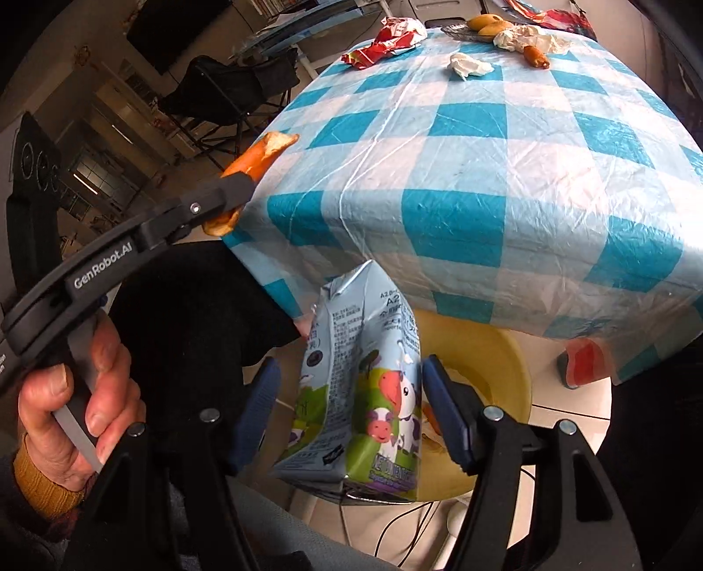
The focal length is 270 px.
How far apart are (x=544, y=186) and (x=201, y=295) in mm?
300

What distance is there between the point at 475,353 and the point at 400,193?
11.48 inches

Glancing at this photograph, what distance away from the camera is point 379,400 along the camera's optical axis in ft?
0.29

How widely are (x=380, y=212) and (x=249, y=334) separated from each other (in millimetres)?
232

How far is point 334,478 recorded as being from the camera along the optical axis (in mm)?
69

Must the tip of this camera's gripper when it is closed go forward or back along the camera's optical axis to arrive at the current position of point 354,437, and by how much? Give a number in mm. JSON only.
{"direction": "back", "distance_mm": 49}

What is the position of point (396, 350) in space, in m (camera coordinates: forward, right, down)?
(0.104, 0.018, 0.022)

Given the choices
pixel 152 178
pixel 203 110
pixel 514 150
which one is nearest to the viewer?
pixel 514 150

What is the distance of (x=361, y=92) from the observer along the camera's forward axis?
9.14 inches

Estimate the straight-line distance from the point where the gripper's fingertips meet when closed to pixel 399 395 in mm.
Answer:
39

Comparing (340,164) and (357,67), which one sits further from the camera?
(357,67)

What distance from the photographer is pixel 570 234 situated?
9.0 cm

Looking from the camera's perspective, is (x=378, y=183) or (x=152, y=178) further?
(x=152, y=178)

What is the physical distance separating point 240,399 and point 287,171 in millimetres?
182

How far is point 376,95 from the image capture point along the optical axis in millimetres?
215

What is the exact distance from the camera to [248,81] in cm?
75.8

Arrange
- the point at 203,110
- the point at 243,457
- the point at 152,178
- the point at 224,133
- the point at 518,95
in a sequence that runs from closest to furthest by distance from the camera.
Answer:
the point at 243,457
the point at 518,95
the point at 203,110
the point at 224,133
the point at 152,178

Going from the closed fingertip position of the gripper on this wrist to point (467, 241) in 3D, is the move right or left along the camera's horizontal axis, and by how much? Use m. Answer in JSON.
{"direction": "right", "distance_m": 0.058}

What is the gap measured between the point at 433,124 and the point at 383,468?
0.20 meters

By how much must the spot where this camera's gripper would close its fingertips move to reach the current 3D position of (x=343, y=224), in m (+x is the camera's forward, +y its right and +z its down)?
(0.031, -0.006, -0.079)

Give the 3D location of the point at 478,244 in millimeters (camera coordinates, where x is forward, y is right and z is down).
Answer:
(125, 64, -25)

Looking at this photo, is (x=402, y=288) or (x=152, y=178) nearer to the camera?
(x=402, y=288)

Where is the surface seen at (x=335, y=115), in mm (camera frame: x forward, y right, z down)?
(223, -15, -176)

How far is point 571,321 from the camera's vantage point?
0.15 meters

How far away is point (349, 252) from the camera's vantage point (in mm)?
192

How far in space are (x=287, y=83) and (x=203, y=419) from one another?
1.26 m

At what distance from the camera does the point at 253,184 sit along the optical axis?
130 mm
